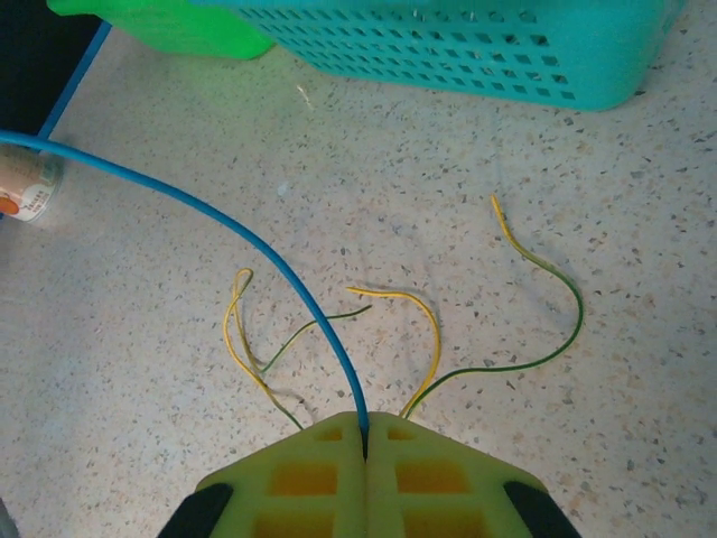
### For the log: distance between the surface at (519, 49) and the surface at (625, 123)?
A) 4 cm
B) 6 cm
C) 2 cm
B

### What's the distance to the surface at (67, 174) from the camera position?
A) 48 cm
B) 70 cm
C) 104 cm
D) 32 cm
A

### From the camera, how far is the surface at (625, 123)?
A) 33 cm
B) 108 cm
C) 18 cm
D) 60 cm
C

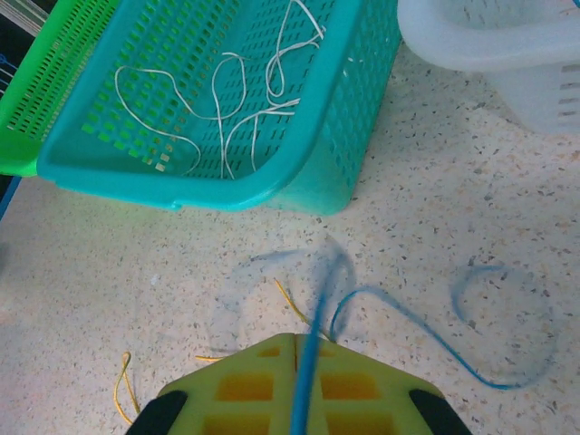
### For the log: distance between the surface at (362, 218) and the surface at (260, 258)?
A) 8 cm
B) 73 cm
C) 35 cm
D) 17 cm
A

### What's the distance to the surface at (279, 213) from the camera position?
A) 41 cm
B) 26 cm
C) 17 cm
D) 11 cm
B

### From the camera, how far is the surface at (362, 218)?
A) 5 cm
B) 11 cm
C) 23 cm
C

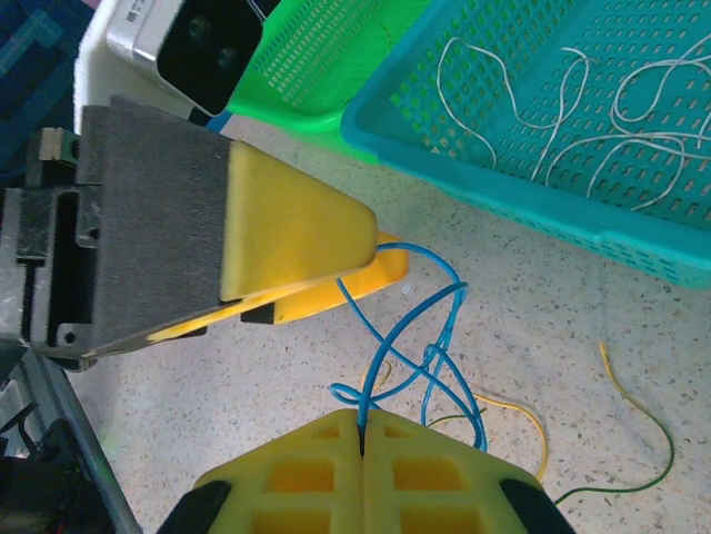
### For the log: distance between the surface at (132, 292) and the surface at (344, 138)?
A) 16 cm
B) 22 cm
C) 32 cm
B

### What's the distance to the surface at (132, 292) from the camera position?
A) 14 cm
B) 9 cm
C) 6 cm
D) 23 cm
B

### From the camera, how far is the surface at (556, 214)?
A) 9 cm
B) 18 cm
B

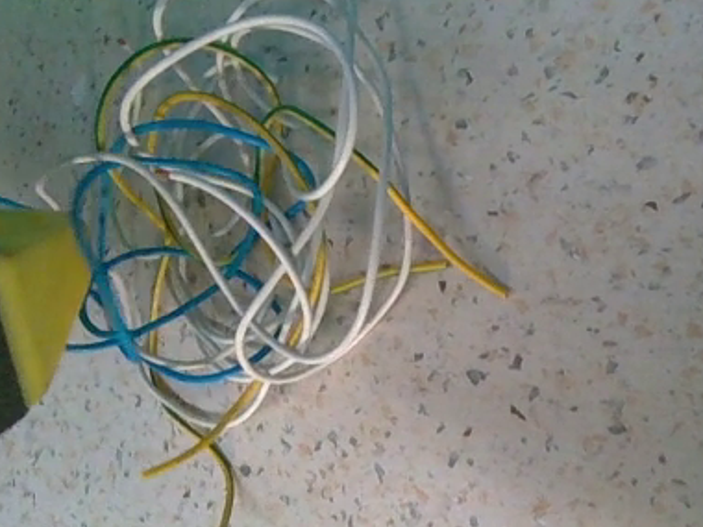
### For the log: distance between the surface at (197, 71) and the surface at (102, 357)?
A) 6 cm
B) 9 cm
B

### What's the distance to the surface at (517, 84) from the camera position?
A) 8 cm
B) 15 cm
B

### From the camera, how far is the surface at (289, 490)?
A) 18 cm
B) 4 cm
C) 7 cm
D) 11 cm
A

